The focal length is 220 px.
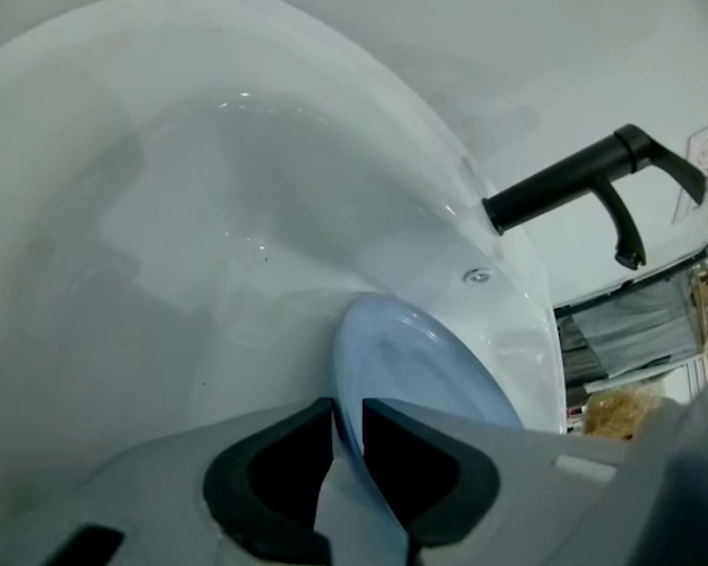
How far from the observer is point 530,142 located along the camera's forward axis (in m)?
0.205

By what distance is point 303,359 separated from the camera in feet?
0.483

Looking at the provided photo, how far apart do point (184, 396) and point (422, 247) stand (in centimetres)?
19.3

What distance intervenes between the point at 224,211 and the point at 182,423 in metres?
0.122

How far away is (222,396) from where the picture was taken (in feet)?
0.356

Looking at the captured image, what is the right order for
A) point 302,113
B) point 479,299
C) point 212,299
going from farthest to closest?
1. point 479,299
2. point 212,299
3. point 302,113

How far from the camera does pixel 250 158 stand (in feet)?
0.310

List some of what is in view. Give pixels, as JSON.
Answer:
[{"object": "plate", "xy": [428, 376]}]

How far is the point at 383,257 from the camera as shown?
0.581 feet

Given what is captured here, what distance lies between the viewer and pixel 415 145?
0.463 feet

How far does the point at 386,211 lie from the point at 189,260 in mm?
124

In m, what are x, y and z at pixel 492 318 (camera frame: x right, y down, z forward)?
(0.201, 0.050, 0.285)

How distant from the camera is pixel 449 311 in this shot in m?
0.254

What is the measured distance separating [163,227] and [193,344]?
6.5cm

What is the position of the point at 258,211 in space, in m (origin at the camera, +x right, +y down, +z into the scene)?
(-0.057, -0.044, 0.123)

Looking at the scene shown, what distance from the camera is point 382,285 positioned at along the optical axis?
7.93 inches

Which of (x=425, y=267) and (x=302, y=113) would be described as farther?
(x=425, y=267)

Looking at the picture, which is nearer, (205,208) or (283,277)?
(205,208)
